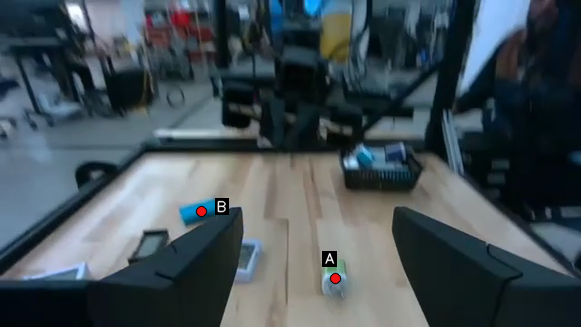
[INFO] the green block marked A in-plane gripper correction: Right by 3.7 cm, down by 17.4 cm
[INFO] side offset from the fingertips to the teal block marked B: Left by 15.9 cm
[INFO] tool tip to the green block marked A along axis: 17.0 cm
